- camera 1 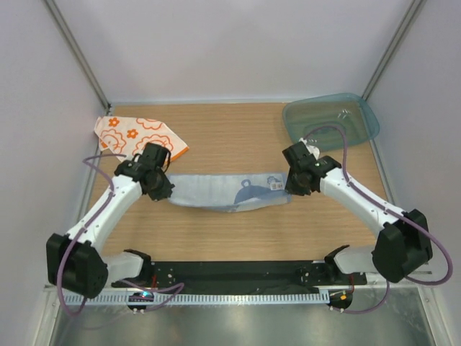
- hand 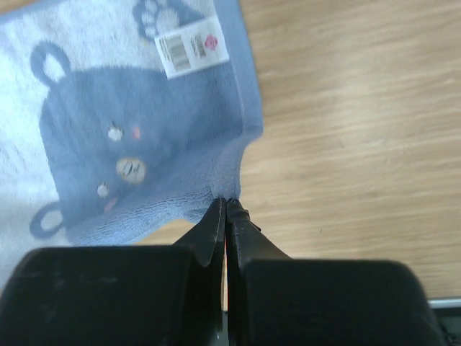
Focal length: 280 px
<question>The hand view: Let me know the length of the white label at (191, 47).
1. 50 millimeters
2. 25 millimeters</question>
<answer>1</answer>
